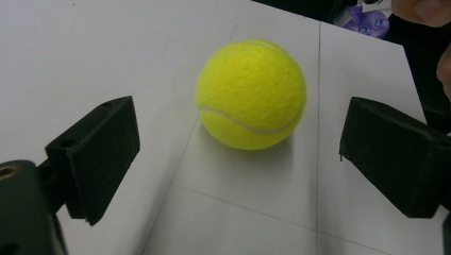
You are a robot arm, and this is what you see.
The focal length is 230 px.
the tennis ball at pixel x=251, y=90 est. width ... 0.061 m
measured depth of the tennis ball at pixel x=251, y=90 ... 0.114 m
